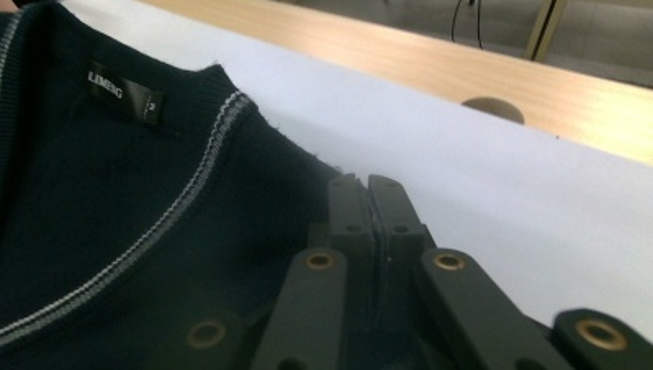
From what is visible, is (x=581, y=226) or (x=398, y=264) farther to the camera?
(x=581, y=226)

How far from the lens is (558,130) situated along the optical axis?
25.1cm

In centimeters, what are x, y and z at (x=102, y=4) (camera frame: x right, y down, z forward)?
(-28.2, -22.8, 44.5)

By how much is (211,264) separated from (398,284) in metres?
0.100

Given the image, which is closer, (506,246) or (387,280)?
(387,280)

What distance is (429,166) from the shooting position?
223 millimetres

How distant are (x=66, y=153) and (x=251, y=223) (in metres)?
0.123

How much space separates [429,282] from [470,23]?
1.728 metres

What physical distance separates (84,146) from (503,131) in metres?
0.252

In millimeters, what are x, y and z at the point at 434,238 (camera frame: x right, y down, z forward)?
(58, 29, 192)

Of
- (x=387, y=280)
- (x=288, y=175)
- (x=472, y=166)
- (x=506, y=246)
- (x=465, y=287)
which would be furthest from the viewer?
(x=472, y=166)

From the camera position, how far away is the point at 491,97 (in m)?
0.281

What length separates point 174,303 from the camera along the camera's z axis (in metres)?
0.147

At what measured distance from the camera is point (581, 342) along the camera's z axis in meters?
0.051

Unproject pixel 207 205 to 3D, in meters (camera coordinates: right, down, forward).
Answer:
(-0.054, 0.009, 0.162)

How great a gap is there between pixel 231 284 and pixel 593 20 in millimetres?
1835

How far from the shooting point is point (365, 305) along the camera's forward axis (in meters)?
0.084

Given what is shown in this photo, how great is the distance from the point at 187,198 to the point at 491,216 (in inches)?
6.25

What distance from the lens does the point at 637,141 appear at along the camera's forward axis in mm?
236

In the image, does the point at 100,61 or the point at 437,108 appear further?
the point at 437,108

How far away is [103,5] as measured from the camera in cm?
44.3

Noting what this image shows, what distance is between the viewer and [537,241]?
183 mm

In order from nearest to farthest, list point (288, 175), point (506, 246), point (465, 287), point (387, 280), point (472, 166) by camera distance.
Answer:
point (465, 287) → point (387, 280) → point (288, 175) → point (506, 246) → point (472, 166)
